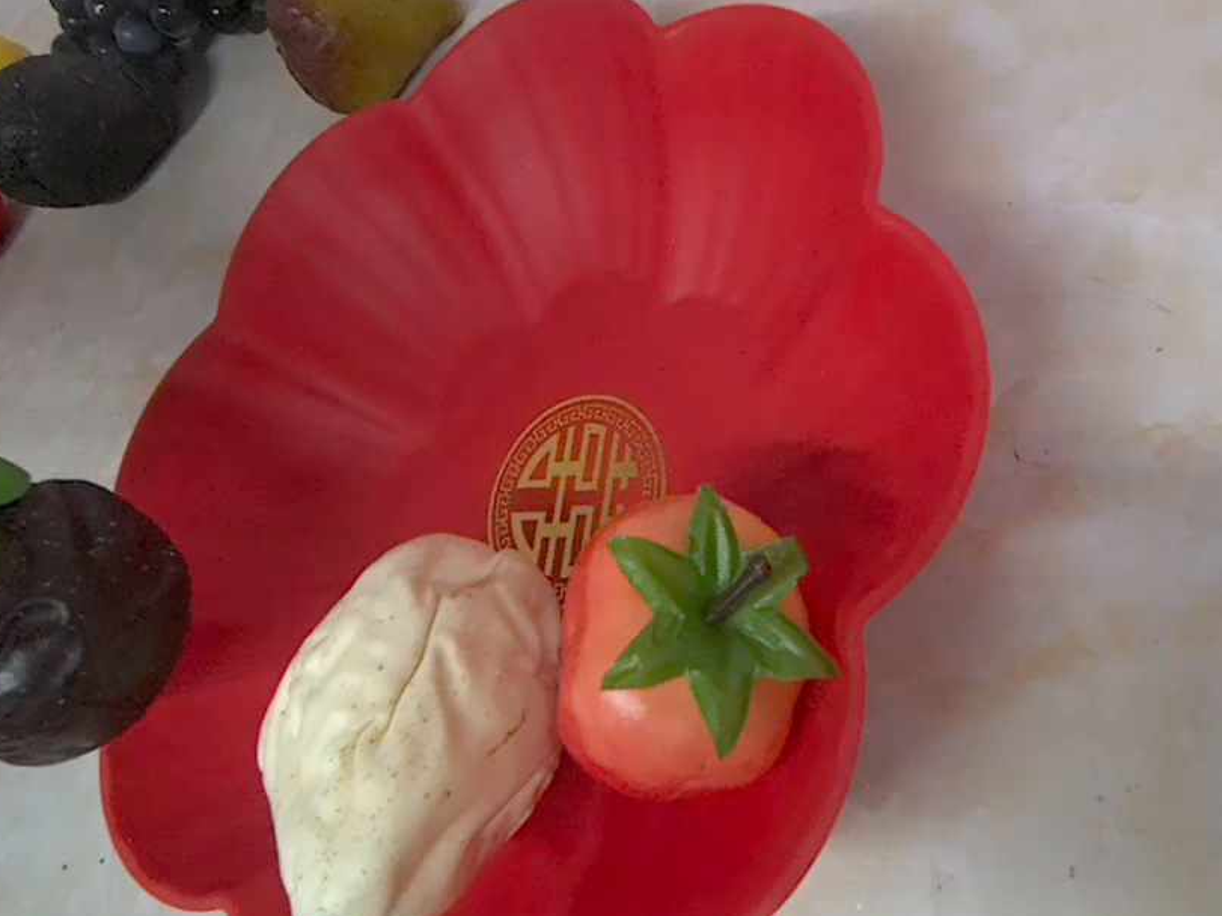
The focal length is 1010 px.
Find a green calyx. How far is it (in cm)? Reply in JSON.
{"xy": [722, 633], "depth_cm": 19.6}
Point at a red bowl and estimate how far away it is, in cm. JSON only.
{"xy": [580, 288], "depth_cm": 31.9}
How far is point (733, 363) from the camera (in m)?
0.286
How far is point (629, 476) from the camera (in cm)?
28.8
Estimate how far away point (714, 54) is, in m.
0.265
